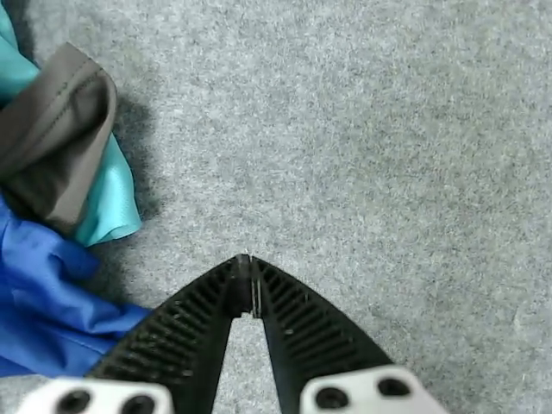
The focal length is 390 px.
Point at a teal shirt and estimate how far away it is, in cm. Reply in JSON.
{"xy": [112, 198], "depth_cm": 19.4}
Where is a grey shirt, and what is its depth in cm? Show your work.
Position in the image: (52, 137)
Edge pixels: (22, 215), (80, 50)
Span in the image = √((80 - 22)² + (215 - 50)²) = 175 px
True span ≈ 8.1 cm
Depth = focal length × true span / span in the image = 390 × 8.1 / 175 = 18.1 cm
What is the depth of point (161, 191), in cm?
21.4
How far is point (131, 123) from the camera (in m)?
0.213
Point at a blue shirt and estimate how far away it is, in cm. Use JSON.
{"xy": [44, 302], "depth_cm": 17.8}
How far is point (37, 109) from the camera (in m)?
0.177
